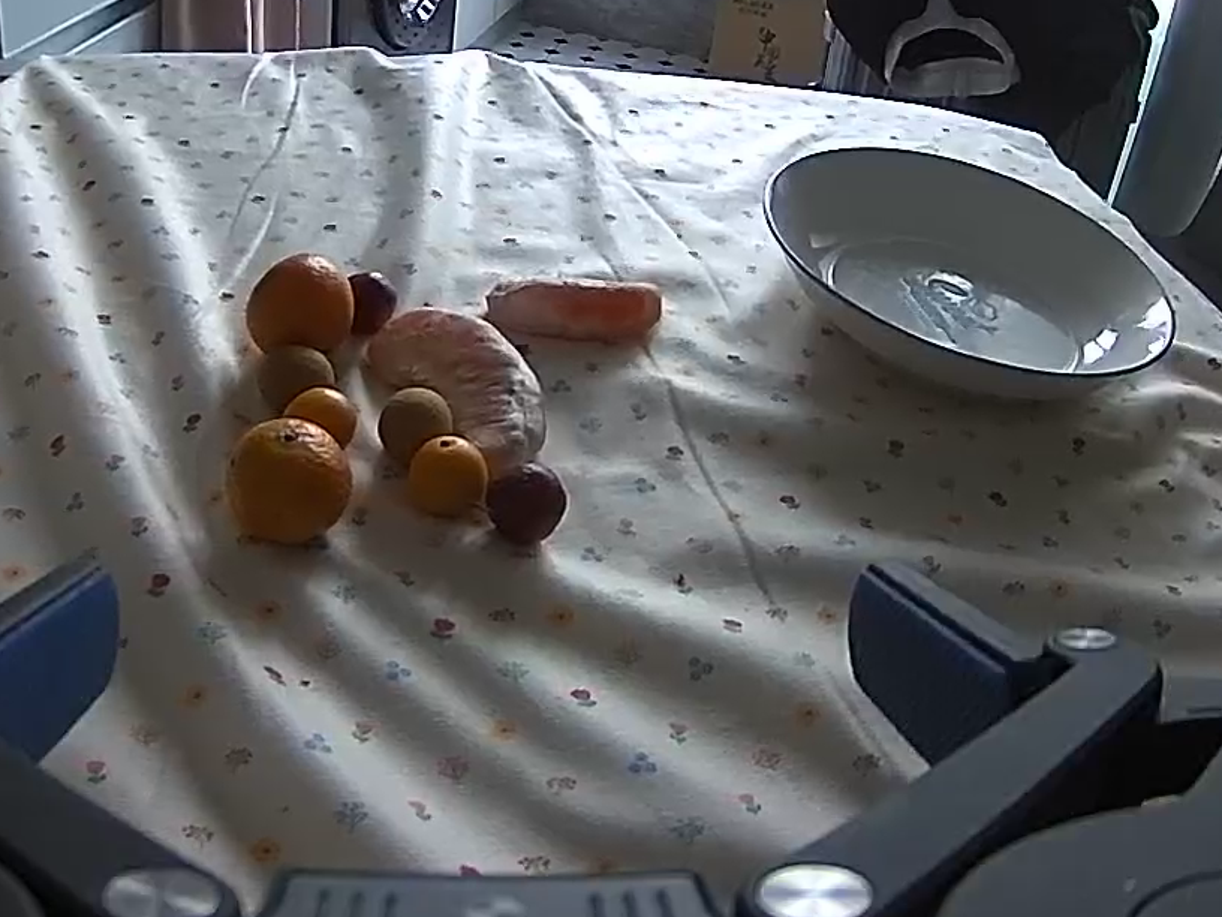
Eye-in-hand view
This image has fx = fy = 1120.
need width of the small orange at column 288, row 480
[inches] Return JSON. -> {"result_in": 1.5}
